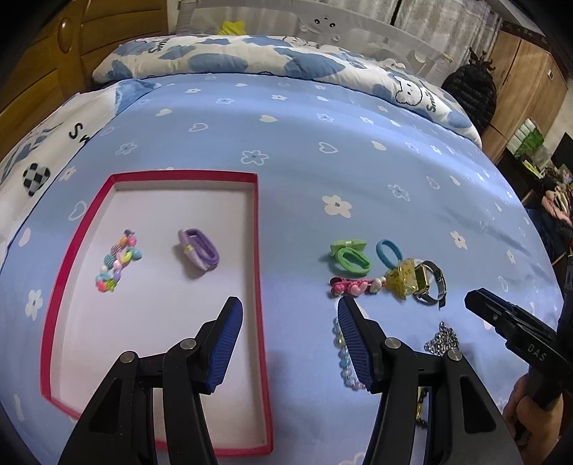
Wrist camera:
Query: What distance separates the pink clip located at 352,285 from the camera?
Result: 8 inches
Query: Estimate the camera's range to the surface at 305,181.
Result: 12 inches
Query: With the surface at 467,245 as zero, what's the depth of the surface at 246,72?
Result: 12 inches
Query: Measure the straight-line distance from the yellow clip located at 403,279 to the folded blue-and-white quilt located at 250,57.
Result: 34 inches
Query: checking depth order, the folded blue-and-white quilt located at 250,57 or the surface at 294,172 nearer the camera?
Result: the surface at 294,172
